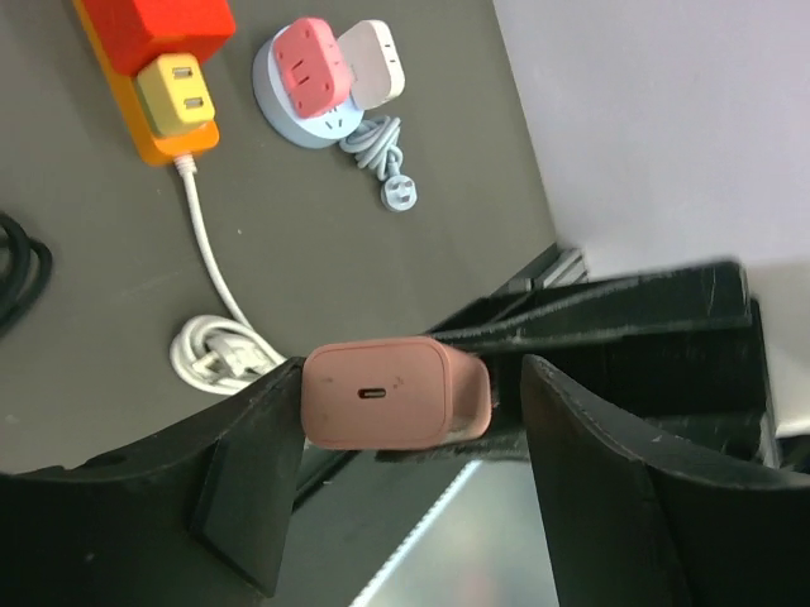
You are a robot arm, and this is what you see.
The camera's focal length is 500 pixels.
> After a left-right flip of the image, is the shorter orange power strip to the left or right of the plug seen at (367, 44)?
right
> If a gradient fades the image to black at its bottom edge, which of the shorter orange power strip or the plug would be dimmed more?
the shorter orange power strip
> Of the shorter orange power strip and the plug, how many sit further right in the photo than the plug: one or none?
none
